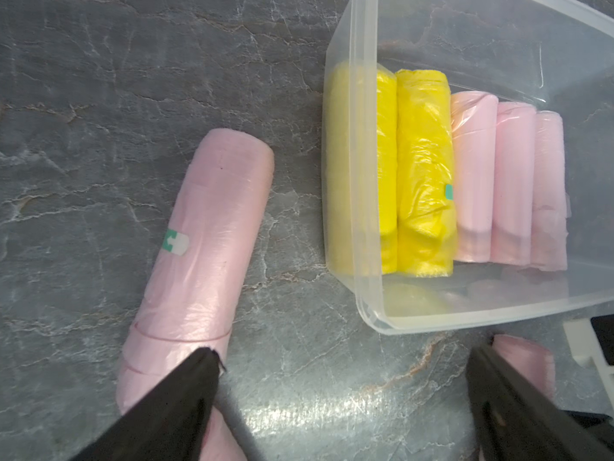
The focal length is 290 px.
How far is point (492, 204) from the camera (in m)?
0.238
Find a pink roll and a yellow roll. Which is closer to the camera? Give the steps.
Pink roll: at (474, 105), depth ≈ 22.9 cm
Yellow roll: at (427, 235), depth ≈ 20.0 cm
Compare the depths: 20.0 < 22.9
Closer: yellow roll
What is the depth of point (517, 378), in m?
0.077
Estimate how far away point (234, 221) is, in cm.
15.9
